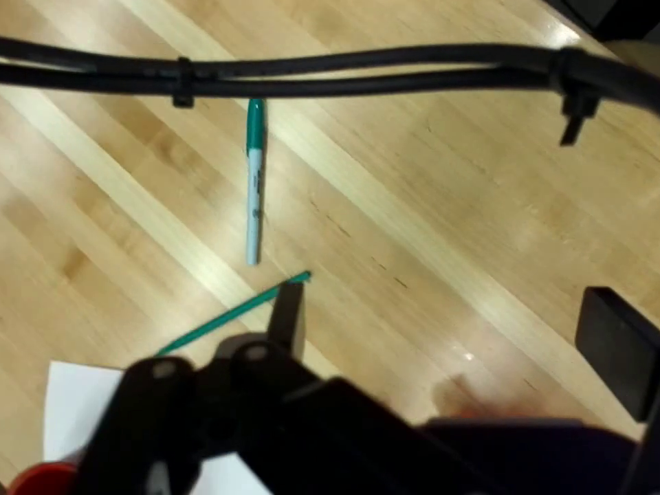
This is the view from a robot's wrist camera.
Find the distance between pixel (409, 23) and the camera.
Looks like 15.3 in.
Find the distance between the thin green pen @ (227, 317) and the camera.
Looks like 16.3 in.
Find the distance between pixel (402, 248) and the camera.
Looks like 15.3 in.
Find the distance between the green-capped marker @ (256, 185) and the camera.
Looks like 16.0 in.
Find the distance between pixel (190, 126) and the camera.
Looks like 16.8 in.
